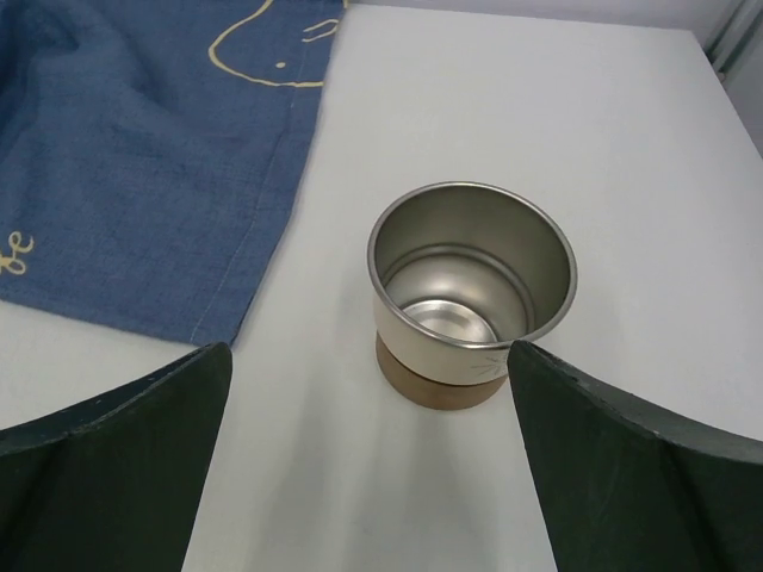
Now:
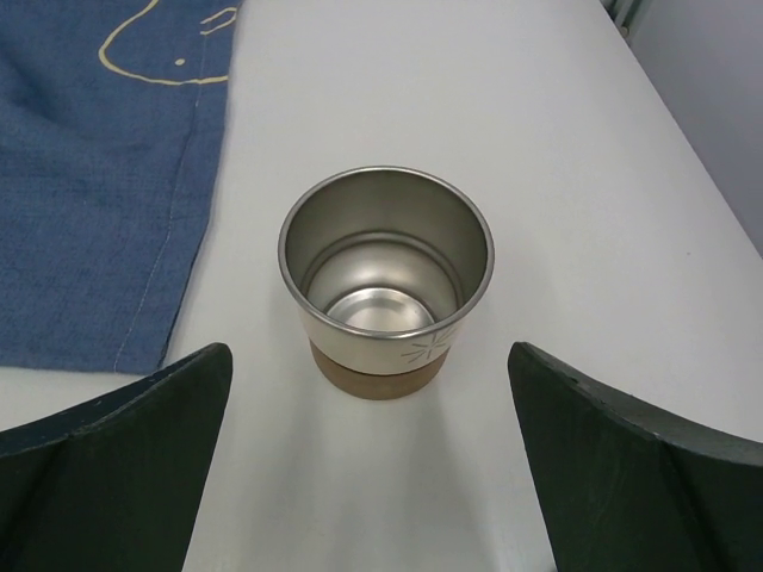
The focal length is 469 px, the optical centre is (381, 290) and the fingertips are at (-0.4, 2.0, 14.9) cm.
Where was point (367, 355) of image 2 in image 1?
[438, 361]
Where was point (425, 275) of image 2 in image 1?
[497, 296]
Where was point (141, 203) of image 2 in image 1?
[232, 191]
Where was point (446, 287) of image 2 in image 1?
[517, 310]
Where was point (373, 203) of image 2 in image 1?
[460, 217]
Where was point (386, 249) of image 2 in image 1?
[464, 265]
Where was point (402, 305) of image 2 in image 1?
[467, 321]
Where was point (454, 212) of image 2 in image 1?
[540, 238]
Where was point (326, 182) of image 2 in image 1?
[420, 191]
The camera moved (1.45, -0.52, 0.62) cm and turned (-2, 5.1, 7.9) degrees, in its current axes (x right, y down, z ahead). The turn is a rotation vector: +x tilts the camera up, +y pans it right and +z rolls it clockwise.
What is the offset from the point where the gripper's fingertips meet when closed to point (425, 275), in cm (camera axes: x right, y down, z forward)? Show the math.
Same point in image 1: (497, 296)
Lens distortion: small
Corrected for the turn = (497, 296) rotated by (2, -5.1, -7.9) degrees = (452, 267)
Disparity in x = 452 − 425 = 27 px
Pixels from centre = 452 − 381 = 71 px
Depth = (focal length × move right − pixels from centre × move ahead) / disparity = (469 × 1.45 − 71 × 0.62) / 27 = (680.05 − 44.02) / 27 = 636.03 / 27 = 23.6 cm
Right of the camera = (x − centre x) × depth / focal length = (425 − 381) × 23.6 / 469 = 2.2 cm
Down from the camera = (y − centre y) × depth / focal length = (275 − 290) × 23.6 / 469 = -0.8 cm
From the fingertips = (right, down, depth) − fingertips = (2.2, -0.8, 23.6) − (-0.4, 2.0, 14.9) = (2.6, -2.8, 8.7) cm
Between the fingers? no
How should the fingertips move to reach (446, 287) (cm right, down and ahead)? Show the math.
Same point in image 1: (517, 310)
Lens distortion: small
Corrected for the turn = (517, 310) rotated by (2, -5.1, -7.9) degrees = (473, 278)
Disparity in x = 473 − 446 = 27 px
Pixels from centre = 473 − 381 = 92 px
Depth = (focal length × move right − pixels from centre × move ahead) / disparity = (469 × 1.45 − 92 × 0.62) / 27 = (680.05 − 57.04) / 27 = 623.01 / 27 = 23.1 cm
Right of the camera = (x − centre x) × depth / focal length = (446 − 381) × 23.1 / 469 = 3.2 cm
Down from the camera = (y − centre y) × depth / focal length = (287 − 290) × 23.1 / 469 = -0.1 cm
From the fingertips = (right, down, depth) − fingertips = (3.2, -0.1, 23.1) − (-0.4, 2.0, 14.9) = (3.6, -2.1, 8.2) cm
Between the fingers? no
